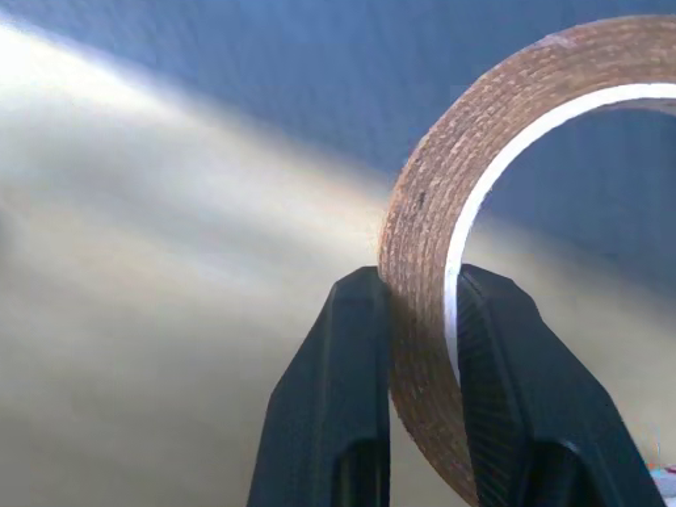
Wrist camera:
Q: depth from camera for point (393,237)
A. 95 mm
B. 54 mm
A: A. 95 mm
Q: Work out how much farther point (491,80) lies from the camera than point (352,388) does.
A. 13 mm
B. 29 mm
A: B. 29 mm
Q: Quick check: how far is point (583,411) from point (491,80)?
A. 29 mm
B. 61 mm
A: B. 61 mm
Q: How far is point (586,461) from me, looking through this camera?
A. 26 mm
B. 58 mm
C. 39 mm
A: B. 58 mm
